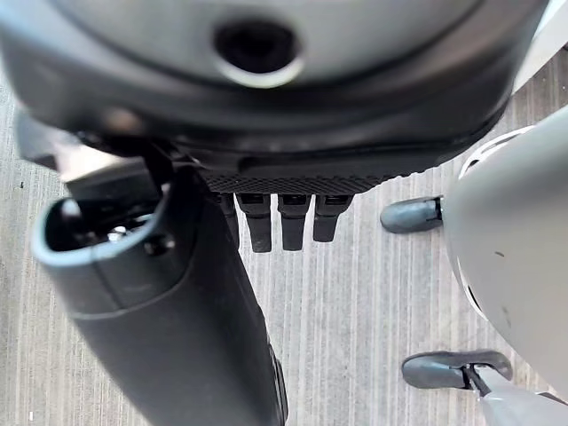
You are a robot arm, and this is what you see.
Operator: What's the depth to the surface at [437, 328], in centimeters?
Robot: 56.5 cm from the camera.
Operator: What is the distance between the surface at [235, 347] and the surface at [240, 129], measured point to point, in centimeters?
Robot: Close to 5.1 cm.
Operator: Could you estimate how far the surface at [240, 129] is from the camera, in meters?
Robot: It's about 0.051 m away.
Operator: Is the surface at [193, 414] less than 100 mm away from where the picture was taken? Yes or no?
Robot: yes
